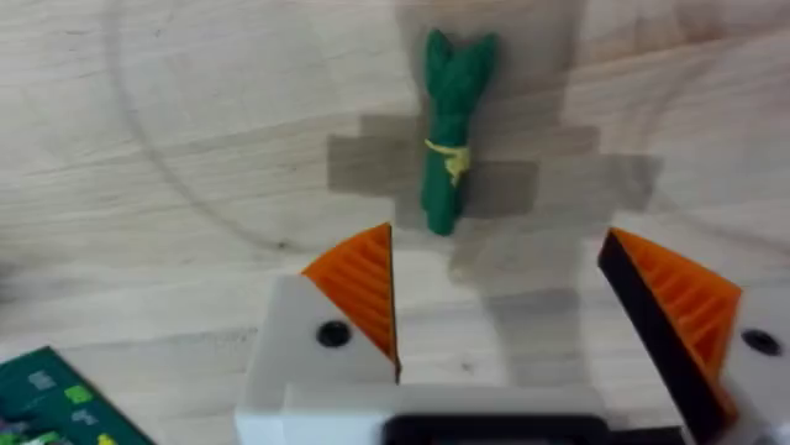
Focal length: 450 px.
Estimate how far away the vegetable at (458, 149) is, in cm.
23.9
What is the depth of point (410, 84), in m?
0.234
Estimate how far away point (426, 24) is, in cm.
22.0
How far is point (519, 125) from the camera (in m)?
0.241
